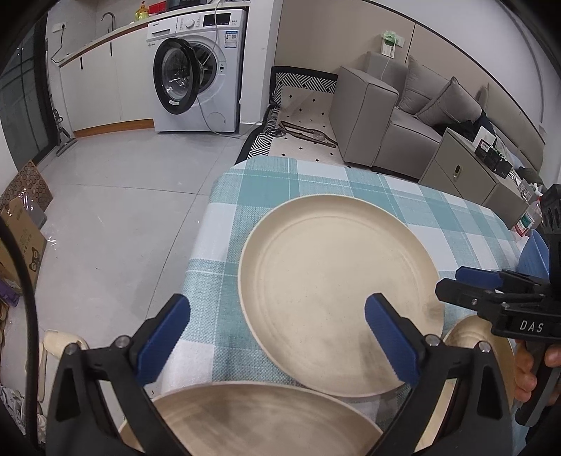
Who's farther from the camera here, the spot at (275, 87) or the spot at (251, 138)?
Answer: the spot at (275, 87)
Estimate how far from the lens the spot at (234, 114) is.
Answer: 1.169 meters
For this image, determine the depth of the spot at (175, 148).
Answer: 1.131 meters
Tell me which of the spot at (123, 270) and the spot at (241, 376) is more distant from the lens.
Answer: the spot at (123, 270)
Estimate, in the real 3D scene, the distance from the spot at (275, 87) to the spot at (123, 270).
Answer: 1.641 meters
